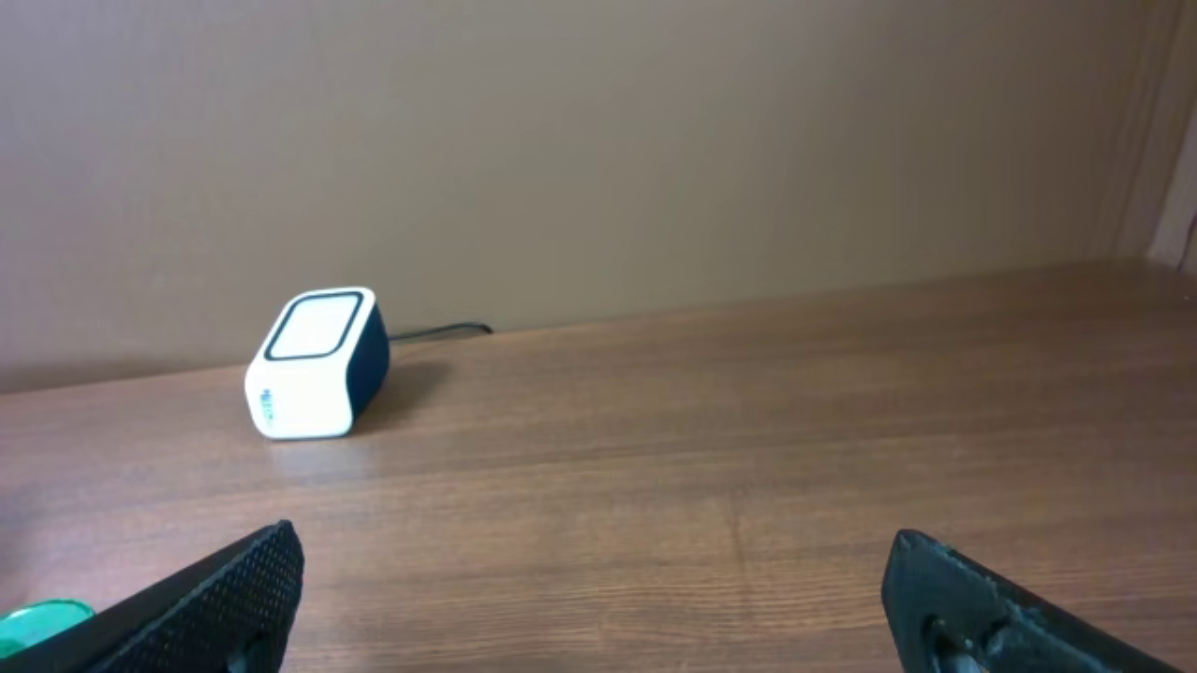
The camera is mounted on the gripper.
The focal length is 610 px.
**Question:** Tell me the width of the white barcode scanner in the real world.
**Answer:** The width across the white barcode scanner works out to 11.1 centimeters.

